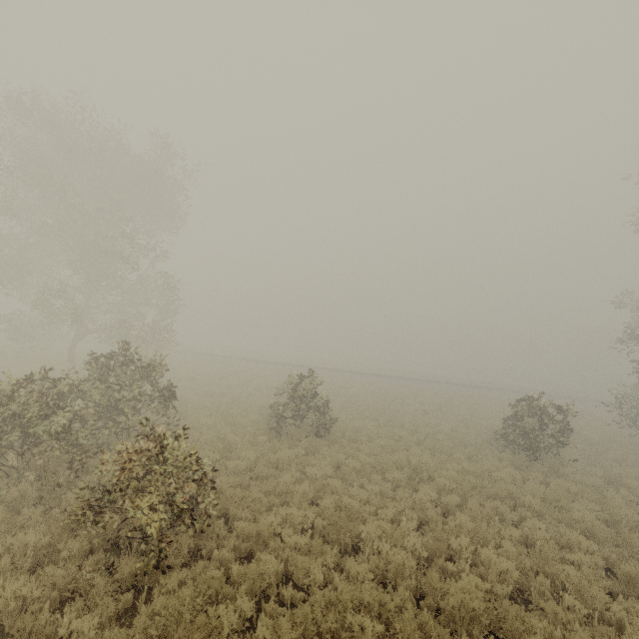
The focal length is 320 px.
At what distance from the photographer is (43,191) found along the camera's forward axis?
19.8 m

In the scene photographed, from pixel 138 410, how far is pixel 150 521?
6.12m

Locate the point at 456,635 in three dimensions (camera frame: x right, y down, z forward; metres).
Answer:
(2.32, 5.34, 5.39)

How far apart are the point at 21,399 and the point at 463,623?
33.7 ft

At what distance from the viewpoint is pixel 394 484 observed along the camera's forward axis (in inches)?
420

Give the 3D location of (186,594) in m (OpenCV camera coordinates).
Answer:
(-2.05, 4.22, 4.91)

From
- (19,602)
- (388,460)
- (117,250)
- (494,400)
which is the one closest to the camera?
(19,602)

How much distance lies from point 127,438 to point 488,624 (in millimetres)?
11546

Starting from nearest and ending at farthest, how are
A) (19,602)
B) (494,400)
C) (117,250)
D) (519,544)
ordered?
(19,602), (519,544), (117,250), (494,400)

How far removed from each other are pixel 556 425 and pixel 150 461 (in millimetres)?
16358

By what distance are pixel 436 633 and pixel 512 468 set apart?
9.20 m

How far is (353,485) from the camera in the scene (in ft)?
33.8

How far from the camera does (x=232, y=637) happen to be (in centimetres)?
492

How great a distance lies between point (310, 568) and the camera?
20.7 feet

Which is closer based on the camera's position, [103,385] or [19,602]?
[19,602]

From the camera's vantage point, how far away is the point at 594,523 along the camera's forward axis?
29.9 ft

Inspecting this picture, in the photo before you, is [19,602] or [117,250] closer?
[19,602]

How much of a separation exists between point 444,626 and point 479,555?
2.46 meters

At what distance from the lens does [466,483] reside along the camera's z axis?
402 inches

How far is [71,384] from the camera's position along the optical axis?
30.2ft

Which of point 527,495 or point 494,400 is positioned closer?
point 527,495

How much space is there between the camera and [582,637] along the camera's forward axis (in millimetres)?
4973
